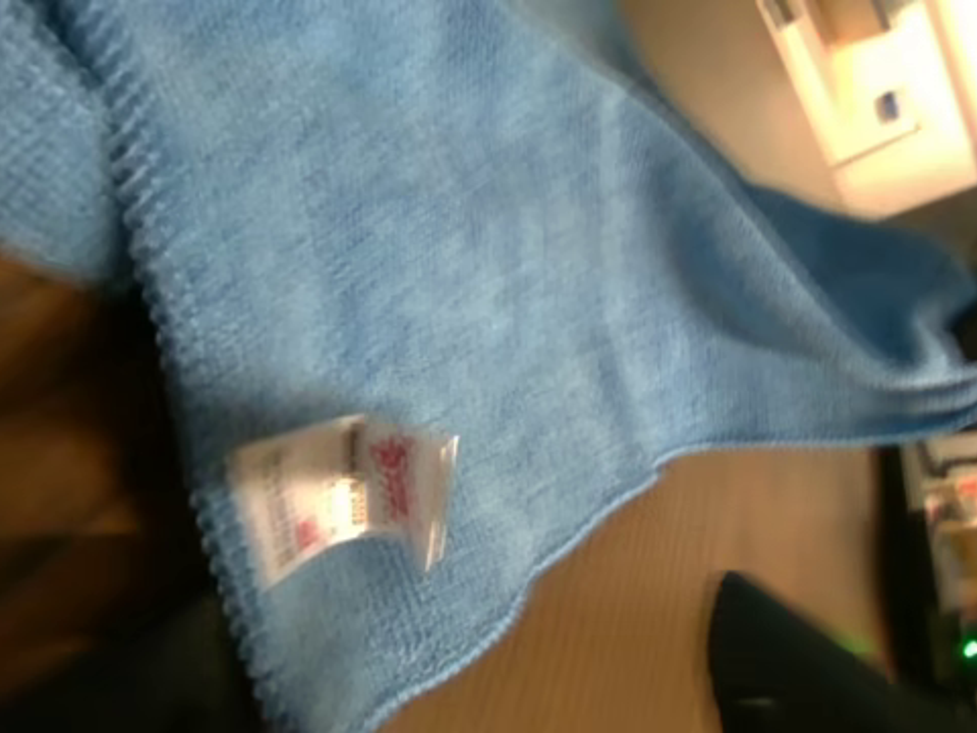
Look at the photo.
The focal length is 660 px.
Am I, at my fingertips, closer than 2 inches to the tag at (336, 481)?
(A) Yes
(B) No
(A)
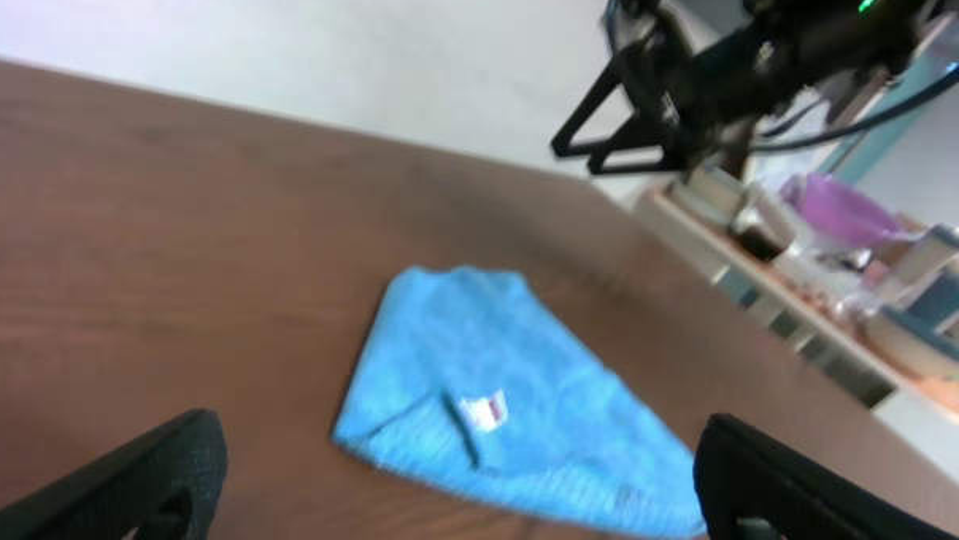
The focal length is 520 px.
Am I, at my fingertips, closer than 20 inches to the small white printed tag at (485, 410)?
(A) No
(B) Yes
(B)
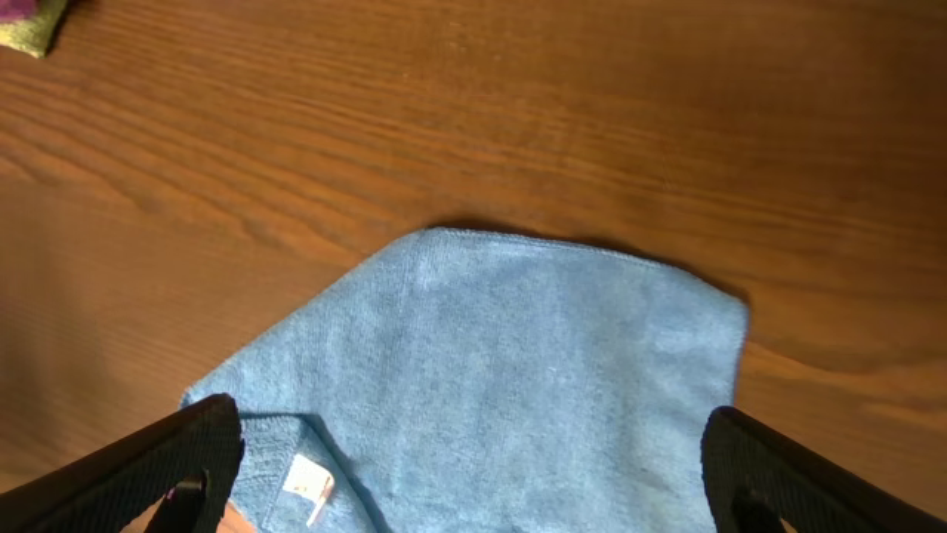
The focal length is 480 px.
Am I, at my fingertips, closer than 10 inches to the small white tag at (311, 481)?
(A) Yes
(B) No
(A)
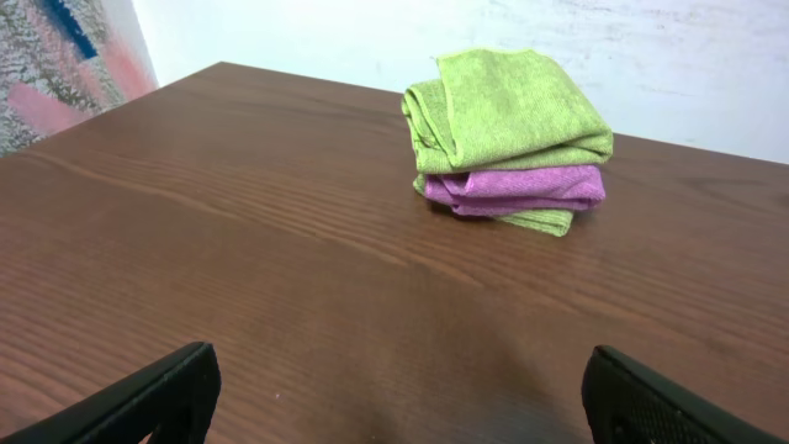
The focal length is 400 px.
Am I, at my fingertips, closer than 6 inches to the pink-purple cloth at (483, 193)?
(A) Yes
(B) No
(B)
